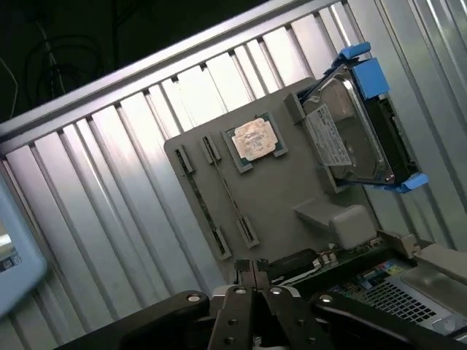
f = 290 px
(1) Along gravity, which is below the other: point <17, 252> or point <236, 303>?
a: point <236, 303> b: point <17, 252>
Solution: b: point <17, 252>
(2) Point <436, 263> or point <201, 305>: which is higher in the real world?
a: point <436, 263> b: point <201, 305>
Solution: b: point <201, 305>
